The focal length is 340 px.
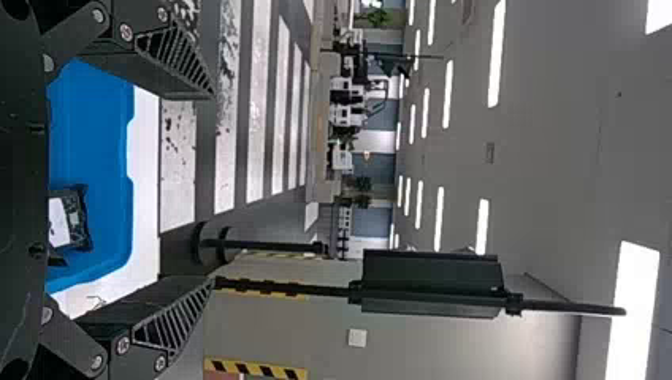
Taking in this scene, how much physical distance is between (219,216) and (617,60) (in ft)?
9.900

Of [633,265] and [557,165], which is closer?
[633,265]

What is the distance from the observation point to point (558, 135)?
2.791 metres

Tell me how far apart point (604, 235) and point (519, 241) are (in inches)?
47.40

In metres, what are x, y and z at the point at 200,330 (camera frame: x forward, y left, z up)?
(2.515, 1.002, -1.046)

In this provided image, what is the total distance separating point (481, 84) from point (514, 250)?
256.9cm

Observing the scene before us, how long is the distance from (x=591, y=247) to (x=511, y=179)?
1.454 metres

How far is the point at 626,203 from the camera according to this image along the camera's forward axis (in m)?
2.005

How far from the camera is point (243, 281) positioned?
1.757 meters

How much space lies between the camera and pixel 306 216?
7348 mm

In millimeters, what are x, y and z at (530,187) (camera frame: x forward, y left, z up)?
(3210, -1823, 11)

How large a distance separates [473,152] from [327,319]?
11.692 ft

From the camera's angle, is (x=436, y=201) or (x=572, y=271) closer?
(x=572, y=271)

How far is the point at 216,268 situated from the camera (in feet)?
9.221

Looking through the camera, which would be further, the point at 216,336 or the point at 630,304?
the point at 216,336

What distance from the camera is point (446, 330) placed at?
2.435 metres

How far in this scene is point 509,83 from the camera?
386.7 centimetres

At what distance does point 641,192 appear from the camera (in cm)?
190.5

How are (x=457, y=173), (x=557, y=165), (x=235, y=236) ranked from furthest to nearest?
(x=457, y=173) > (x=235, y=236) > (x=557, y=165)

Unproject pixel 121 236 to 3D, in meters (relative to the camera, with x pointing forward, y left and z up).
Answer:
(0.463, 0.292, -0.065)

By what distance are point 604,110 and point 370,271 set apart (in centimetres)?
192.7

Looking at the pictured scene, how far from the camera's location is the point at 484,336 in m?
2.416

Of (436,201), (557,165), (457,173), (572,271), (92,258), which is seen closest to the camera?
(92,258)
